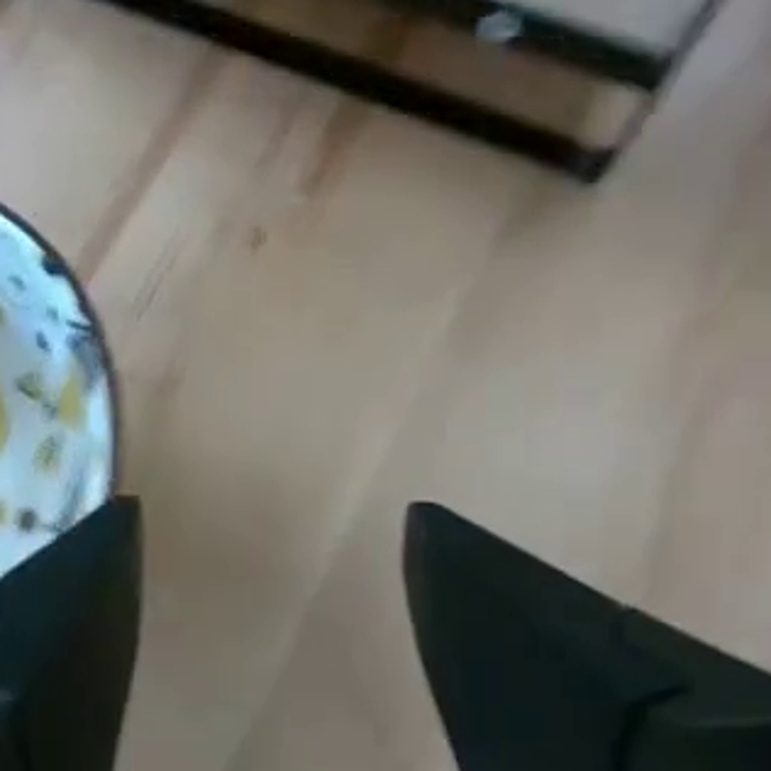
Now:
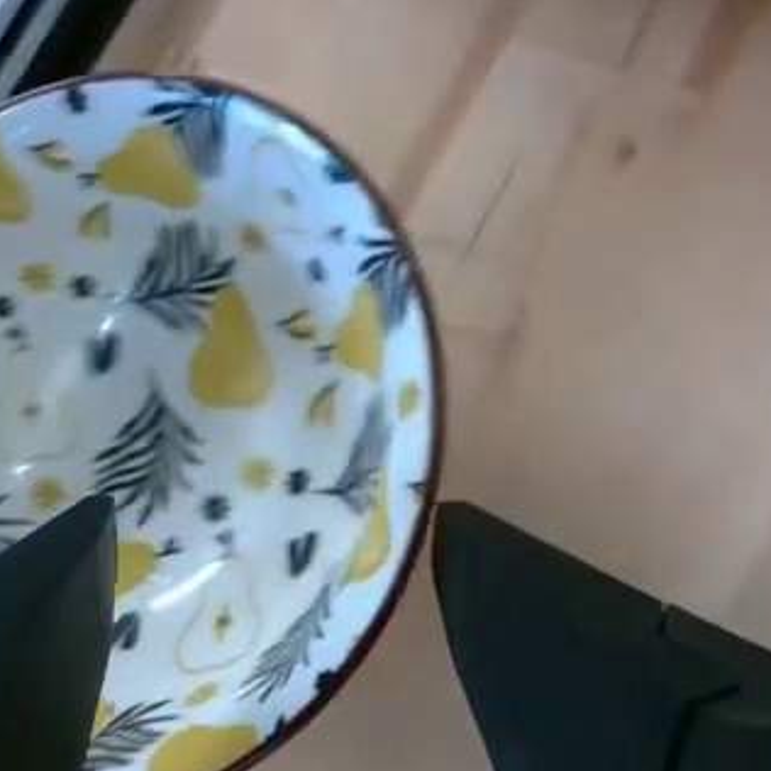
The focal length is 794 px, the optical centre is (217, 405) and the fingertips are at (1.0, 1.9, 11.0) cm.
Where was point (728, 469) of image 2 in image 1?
[334, 479]
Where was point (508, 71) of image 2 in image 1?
[171, 175]
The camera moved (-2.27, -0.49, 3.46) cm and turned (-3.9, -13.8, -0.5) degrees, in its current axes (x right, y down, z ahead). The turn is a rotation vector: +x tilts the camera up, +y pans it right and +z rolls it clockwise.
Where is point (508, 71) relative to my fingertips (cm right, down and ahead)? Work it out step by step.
Match in image 1: (171, 175)
Lens distortion: small
Without the rotation = (171, 175) rotated by (3.9, 13.8, 0.5) degrees = (368, 111)
Disparity in x = 368 − 508 = -140 px
Pixels from centre = 368 − 217 = 151 px
Depth = (focal length × move right − pixels from centre × move ahead) ÷ disparity = (794 × (-2.27) − 151 × 3.46) ÷ (-140) = (-1802.38 − 522.46) ÷ (-140) = -2324.84 ÷ (-140) = 16.6 cm
Right of the camera = (x − centre x) × depth ÷ focal length = (508 − 217) × 16.6 ÷ 794 = 6.1 cm
Down from the camera = (y − centre y) × depth ÷ focal length = (71 − 405) × 16.6 ÷ 794 = -7.0 cm
From the fingertips = (right, down, depth) − fingertips = (6.1, -7.0, 16.6) − (1.0, 1.9, 11.0) = (5.1, -8.9, 5.6) cm
Is that point where the fingertips would close? no
